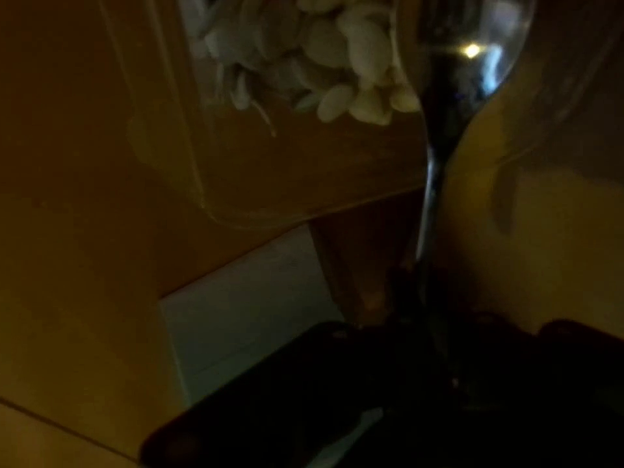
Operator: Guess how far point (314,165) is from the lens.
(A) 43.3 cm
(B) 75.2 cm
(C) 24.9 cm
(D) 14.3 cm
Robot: C
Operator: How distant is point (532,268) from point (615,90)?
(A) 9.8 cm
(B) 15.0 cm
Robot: A
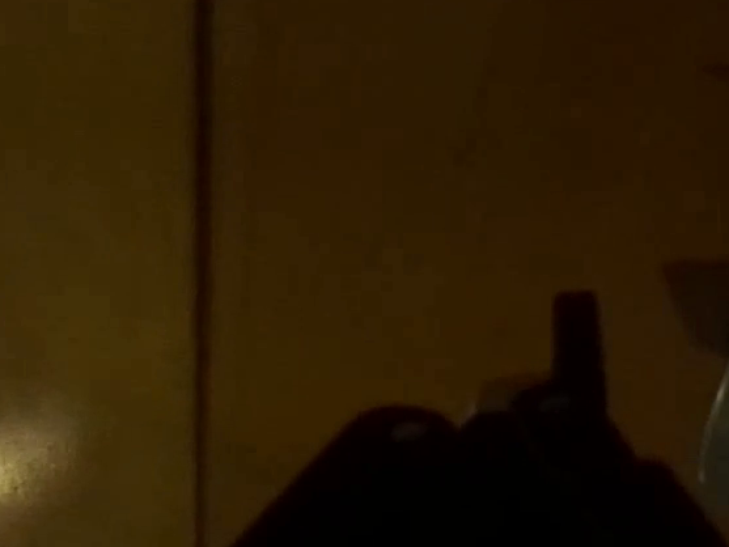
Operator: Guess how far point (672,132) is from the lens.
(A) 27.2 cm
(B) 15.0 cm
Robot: B
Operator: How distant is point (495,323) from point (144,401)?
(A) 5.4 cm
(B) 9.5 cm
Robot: B
